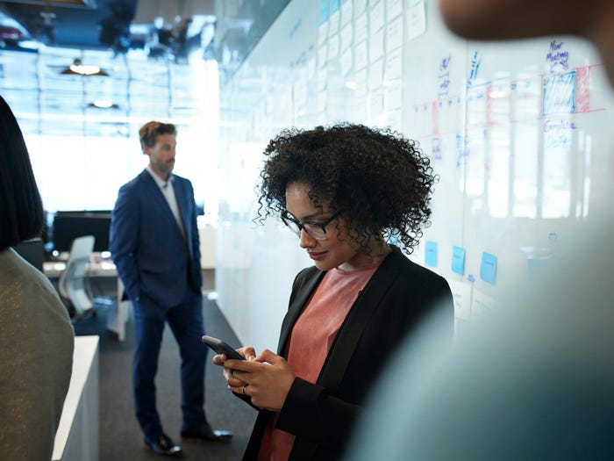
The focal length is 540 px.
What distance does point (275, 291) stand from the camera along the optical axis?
3.46 m

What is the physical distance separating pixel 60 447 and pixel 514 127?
1424 mm

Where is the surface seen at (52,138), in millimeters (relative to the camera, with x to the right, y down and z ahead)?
(-5266, -1903, 11070)

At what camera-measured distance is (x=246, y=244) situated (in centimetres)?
456

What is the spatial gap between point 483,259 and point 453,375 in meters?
1.09

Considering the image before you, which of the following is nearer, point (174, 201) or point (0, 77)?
point (174, 201)

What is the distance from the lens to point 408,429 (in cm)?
34

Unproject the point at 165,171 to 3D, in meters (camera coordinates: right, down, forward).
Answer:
(-0.78, -0.32, 2.94)

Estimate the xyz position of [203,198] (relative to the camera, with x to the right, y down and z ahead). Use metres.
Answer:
(-1.88, -0.59, 9.71)

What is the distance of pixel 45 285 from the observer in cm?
103

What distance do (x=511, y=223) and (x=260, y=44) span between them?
127 inches

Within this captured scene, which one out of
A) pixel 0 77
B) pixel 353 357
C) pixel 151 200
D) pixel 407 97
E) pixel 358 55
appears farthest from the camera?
pixel 0 77

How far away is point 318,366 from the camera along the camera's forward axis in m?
1.14

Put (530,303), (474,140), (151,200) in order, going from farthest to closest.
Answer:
(151,200) > (474,140) > (530,303)

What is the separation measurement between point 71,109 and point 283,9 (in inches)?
359

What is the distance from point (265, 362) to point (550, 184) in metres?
0.70

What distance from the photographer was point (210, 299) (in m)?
7.11

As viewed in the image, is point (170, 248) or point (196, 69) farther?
point (196, 69)

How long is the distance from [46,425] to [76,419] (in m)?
0.83

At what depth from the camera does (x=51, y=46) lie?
914 centimetres

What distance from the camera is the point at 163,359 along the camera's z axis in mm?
4520

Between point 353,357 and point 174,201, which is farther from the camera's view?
point 174,201

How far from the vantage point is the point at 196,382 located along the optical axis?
9.74 feet
